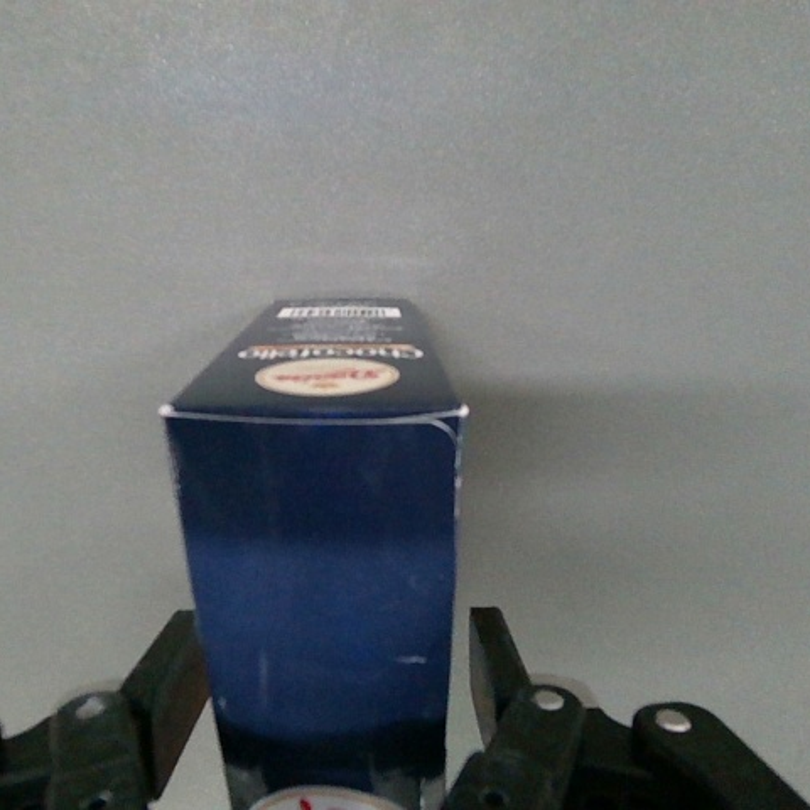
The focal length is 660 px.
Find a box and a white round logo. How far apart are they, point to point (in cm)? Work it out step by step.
Box: at (316, 437), depth ~ 9.6 cm
White round logo: at (328, 375), depth ~ 11.4 cm
Offset in the image plane ~ 1.0 cm
Depth offset = 11.4 - 9.6 = 1.8 cm
Total distance = sqrt(offset in the image plane**2 + depth offset**2) = sqrt(1.0**2 + 1.8**2) = 2.1 cm
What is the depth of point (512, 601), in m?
0.234
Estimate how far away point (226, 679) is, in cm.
11.2
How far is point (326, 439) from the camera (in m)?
0.096
